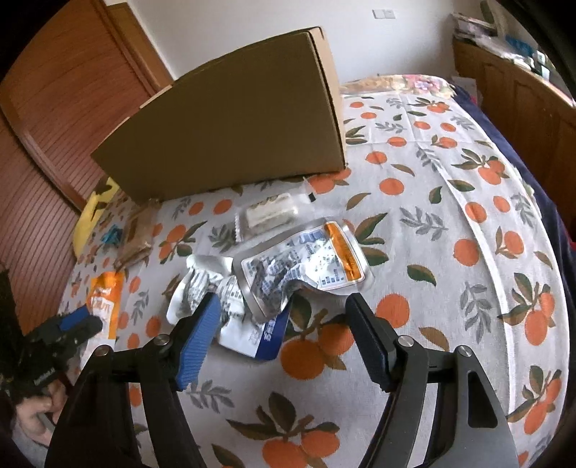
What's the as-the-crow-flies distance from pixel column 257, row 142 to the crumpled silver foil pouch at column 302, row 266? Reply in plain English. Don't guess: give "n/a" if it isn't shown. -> 11.3 centimetres
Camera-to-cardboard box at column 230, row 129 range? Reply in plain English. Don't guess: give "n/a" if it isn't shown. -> 16.7 centimetres or so.
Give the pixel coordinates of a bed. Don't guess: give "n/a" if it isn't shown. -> n/a
